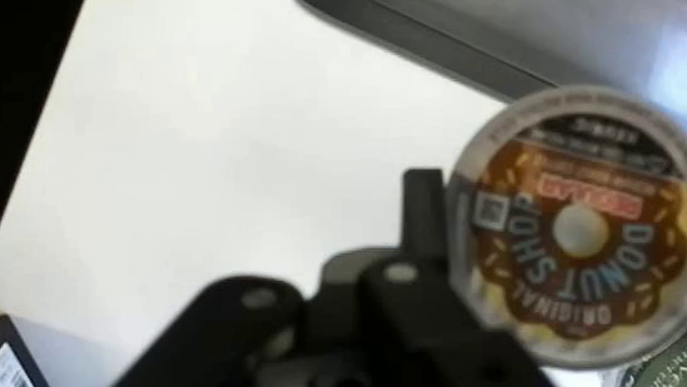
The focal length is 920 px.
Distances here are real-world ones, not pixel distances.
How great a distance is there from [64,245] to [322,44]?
0.553 ft

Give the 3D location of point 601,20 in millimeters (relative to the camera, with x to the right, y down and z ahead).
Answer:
(176, -118, 609)

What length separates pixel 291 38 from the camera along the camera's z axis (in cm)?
44.1

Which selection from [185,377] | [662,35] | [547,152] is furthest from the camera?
[662,35]

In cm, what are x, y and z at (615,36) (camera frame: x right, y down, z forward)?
(18.7, -10.8, 61.4)

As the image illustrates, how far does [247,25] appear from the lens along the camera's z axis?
43.9 centimetres

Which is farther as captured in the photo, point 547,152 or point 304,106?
point 304,106

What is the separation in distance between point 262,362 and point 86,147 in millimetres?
374

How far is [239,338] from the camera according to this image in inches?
4.38

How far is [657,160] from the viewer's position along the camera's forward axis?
0.512 feet

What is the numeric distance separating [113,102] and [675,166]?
1.132ft

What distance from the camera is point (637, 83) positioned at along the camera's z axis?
0.625 m

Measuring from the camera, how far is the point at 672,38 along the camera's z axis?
613 mm

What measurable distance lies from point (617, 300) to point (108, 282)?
37.1 centimetres

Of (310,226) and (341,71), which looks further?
(310,226)

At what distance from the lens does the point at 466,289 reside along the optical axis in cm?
16.0

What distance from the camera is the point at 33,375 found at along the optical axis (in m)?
0.495
